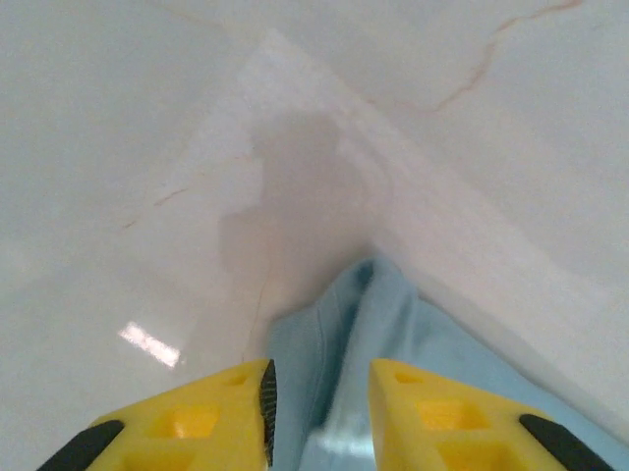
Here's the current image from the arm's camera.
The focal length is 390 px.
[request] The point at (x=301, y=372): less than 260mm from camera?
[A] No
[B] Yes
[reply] B
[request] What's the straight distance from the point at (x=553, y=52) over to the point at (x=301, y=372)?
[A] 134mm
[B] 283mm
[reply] A
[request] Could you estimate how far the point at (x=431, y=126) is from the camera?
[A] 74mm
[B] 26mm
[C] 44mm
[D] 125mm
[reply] D
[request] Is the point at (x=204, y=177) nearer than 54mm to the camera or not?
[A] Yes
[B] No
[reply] B
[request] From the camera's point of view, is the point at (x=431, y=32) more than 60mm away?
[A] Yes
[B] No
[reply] A
